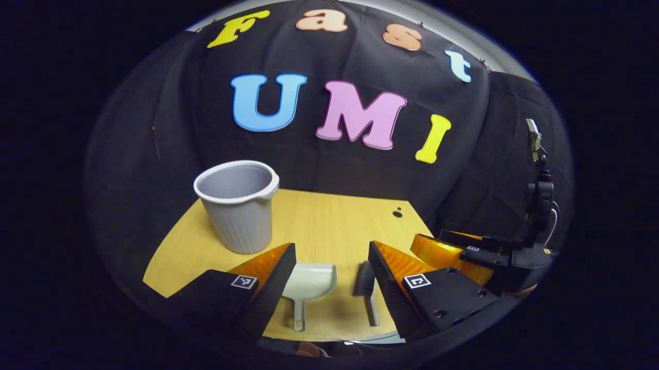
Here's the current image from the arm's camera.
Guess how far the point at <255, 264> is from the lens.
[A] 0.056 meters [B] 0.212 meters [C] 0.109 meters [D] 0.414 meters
[C] 0.109 meters
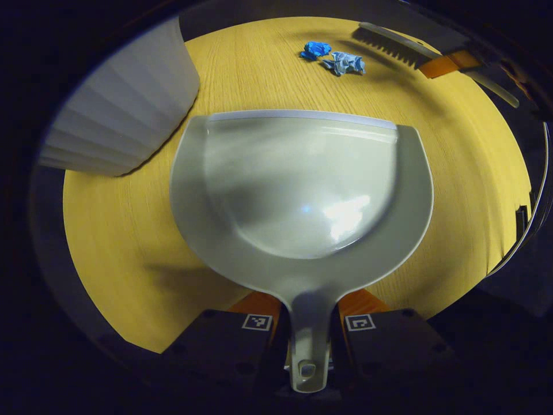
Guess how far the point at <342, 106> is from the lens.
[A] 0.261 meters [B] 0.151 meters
[B] 0.151 meters
